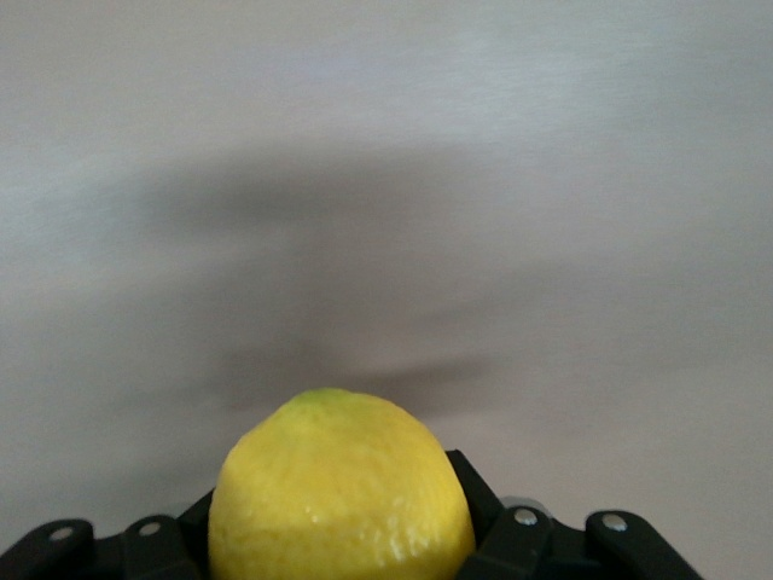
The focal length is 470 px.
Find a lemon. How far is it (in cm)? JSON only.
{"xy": [339, 489], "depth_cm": 10.2}
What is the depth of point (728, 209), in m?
0.194
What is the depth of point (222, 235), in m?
0.203
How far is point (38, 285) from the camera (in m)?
0.212
